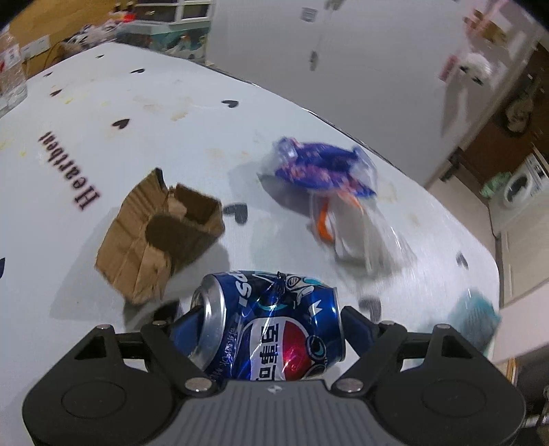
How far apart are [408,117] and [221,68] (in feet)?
2.75

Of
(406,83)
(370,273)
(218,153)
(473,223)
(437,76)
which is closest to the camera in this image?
(370,273)

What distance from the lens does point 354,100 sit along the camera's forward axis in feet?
2.48

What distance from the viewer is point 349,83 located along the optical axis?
72.1cm

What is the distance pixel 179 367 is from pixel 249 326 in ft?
0.19

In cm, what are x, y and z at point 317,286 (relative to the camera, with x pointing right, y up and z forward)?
(2.5, -2.2, 14.1)

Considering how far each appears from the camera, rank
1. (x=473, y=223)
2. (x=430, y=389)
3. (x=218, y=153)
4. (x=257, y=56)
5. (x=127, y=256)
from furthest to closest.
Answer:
1. (x=473, y=223)
2. (x=257, y=56)
3. (x=218, y=153)
4. (x=127, y=256)
5. (x=430, y=389)

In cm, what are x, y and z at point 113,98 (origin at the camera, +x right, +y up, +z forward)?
(-26.5, 24.9, 31.2)

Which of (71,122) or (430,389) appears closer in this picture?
(430,389)

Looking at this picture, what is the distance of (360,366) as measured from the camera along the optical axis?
6.7 centimetres

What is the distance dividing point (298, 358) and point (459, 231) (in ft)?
1.15

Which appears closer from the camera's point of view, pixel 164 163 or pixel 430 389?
pixel 430 389

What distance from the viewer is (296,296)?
0.14 meters

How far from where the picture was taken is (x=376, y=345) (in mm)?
78

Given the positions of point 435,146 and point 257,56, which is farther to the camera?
point 257,56

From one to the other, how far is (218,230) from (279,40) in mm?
954

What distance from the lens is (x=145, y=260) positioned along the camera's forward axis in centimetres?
16.8

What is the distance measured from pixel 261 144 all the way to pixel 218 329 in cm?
25.4

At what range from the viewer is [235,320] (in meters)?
0.12

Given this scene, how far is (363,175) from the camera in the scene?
255 millimetres

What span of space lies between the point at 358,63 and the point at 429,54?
9.92 inches

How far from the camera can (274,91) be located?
35.75 inches

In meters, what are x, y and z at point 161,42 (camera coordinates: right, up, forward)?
(-0.446, 0.828, 0.712)
